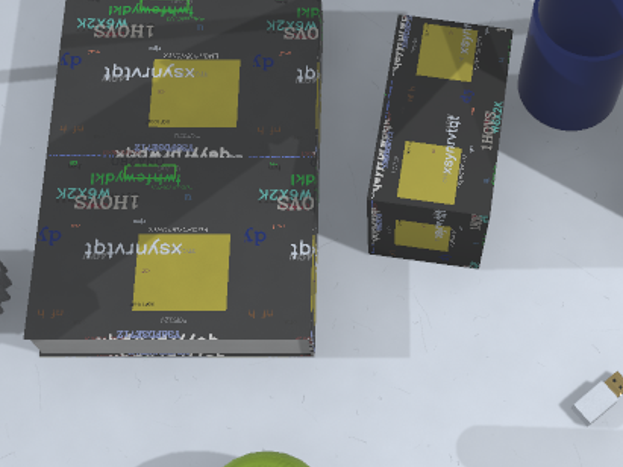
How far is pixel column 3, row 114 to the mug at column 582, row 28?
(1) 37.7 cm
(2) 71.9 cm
(1)
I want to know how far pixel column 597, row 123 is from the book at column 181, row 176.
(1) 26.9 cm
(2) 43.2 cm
(1)
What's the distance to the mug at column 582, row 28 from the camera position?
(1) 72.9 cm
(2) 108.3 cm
(1)
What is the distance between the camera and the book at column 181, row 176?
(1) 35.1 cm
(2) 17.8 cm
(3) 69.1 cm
(3)
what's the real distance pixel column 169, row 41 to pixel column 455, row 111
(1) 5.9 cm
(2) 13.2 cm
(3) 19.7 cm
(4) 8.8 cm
(3)
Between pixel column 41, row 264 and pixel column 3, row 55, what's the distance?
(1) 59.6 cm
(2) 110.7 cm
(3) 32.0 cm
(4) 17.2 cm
(4)
